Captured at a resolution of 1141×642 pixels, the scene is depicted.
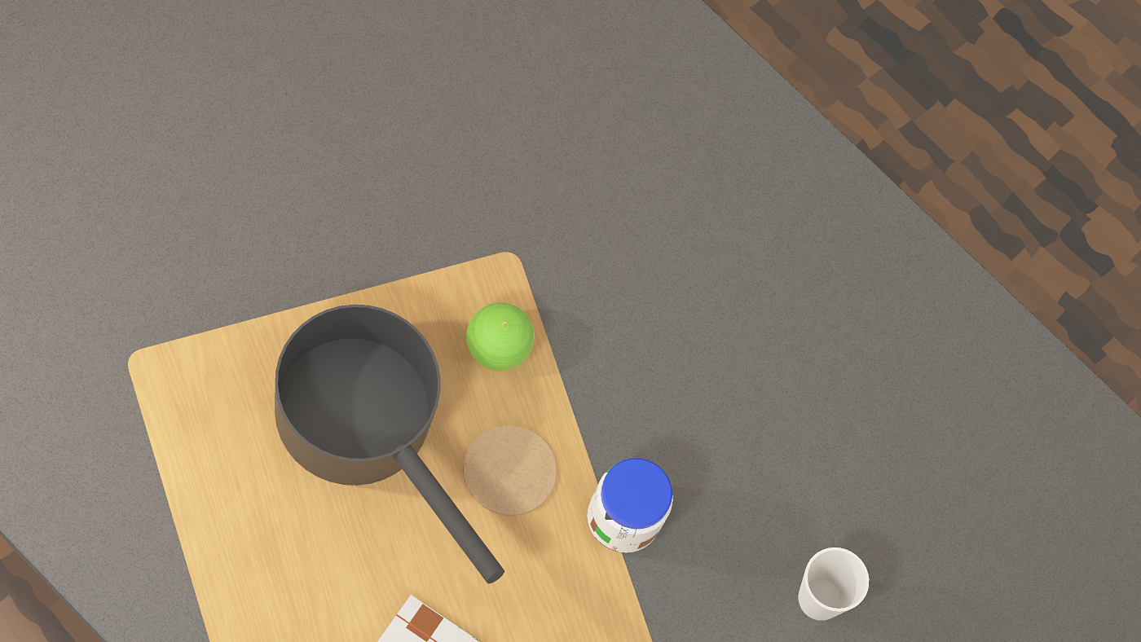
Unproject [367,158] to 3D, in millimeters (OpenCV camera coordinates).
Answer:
(-221, -178, 3101)

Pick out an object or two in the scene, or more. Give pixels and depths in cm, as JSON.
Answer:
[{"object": "pot", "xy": [367, 408], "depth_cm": 299.9}, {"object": "coaster", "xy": [509, 470], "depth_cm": 299.6}]

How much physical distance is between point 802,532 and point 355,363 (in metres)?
0.507

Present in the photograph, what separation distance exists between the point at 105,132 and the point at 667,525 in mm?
740

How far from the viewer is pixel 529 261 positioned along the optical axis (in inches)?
121.44

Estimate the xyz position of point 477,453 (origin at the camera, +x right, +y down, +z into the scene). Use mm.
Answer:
(-98, 140, 2998)

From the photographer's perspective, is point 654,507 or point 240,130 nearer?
point 654,507

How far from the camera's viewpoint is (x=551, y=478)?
2.999 m

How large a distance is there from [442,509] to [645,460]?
0.219m

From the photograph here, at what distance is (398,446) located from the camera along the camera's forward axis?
9.500 feet

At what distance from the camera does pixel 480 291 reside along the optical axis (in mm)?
3064

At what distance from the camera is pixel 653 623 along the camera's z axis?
296.5 centimetres

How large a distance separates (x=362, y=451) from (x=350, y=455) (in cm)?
1.3

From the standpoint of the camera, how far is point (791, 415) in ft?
10.050

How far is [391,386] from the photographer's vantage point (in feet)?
9.878

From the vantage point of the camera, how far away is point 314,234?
3.063 m
